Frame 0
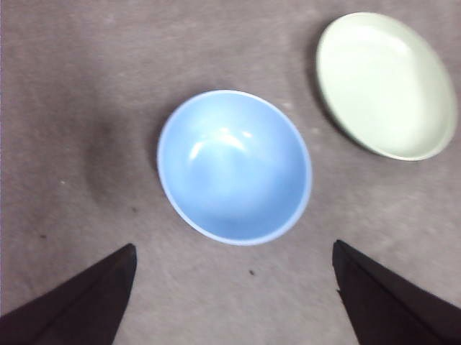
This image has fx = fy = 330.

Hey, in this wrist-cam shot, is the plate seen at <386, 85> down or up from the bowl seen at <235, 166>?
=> Up.
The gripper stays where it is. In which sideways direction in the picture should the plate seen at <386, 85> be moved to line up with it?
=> Left.
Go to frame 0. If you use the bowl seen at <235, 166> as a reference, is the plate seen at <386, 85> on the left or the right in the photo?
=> Right.
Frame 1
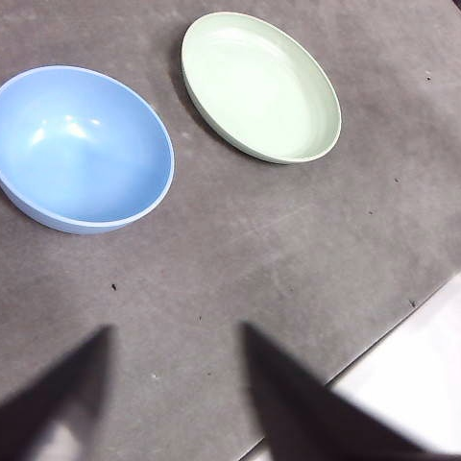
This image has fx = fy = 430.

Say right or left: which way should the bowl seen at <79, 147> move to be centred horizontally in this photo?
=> Right.
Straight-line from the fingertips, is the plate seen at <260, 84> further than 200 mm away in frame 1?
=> Yes.
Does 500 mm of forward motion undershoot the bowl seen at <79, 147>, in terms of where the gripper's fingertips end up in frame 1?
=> No.
